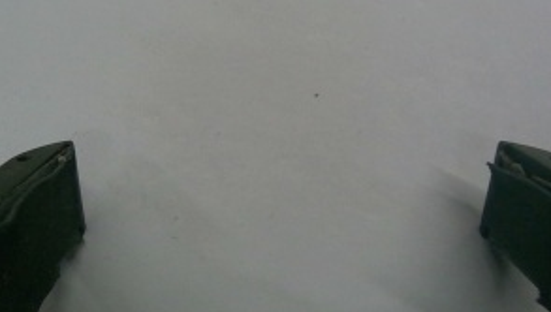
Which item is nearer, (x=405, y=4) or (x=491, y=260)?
(x=491, y=260)

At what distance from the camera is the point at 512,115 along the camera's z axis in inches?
4.49

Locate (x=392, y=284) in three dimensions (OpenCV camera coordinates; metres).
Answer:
(0.027, 0.030, 0.099)

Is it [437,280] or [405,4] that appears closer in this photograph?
[437,280]

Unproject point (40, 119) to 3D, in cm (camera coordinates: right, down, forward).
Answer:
(-6.4, -1.0, 10.6)

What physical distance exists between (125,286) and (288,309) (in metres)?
0.038

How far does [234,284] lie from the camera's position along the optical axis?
0.094 metres

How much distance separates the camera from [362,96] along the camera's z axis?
4.44 inches

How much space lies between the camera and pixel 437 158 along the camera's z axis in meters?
0.111

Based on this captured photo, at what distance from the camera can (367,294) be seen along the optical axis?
98 mm

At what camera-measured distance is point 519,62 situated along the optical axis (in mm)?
121

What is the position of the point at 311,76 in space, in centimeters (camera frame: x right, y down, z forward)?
(1.0, -2.2, 11.4)

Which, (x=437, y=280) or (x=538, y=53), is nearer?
(x=437, y=280)

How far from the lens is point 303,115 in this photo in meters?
0.110

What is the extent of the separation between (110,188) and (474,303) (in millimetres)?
91

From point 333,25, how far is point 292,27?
0.041 ft

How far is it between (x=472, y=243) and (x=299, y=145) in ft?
0.157

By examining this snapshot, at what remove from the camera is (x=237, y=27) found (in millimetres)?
119

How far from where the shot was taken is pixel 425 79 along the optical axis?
118 millimetres

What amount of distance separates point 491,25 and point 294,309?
0.332 ft
